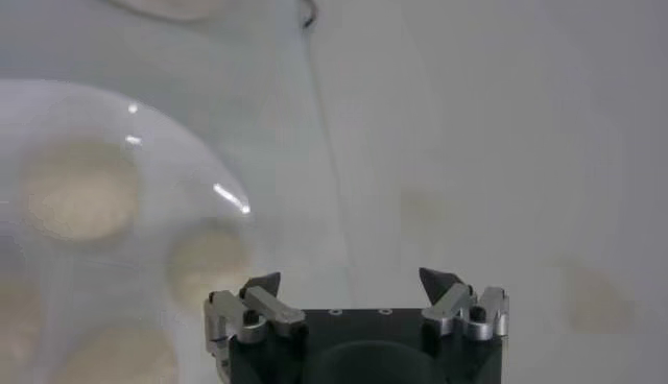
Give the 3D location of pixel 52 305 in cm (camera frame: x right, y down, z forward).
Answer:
(-20.4, 7.8, 24.5)

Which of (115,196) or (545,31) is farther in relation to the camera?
(545,31)

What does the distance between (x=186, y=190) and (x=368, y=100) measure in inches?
12.12

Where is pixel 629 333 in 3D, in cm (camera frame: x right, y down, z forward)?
(31.7, 14.9, 37.2)

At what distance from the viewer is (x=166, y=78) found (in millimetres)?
372

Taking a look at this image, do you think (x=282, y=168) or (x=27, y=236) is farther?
(x=282, y=168)

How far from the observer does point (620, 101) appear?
0.373m

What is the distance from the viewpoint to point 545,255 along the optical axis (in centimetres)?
41.2

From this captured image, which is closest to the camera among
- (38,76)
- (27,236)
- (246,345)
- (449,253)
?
(246,345)

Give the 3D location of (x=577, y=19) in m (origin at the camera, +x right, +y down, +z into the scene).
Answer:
(0.275, -0.203, 0.394)

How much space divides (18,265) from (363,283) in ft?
1.351

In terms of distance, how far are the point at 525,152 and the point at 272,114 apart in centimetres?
34.1

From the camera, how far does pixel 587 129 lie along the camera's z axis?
38.9 cm

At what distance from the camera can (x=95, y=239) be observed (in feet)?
0.907

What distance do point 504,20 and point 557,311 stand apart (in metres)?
0.363

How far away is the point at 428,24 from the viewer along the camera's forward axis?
1.585ft

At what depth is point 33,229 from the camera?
247mm

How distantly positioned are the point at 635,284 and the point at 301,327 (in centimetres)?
40.3

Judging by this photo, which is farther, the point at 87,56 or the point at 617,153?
the point at 617,153

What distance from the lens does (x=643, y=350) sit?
14.44 inches

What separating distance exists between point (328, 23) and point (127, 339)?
0.521m

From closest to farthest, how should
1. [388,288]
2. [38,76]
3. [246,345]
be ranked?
[246,345]
[38,76]
[388,288]

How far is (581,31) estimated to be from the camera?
0.391 metres
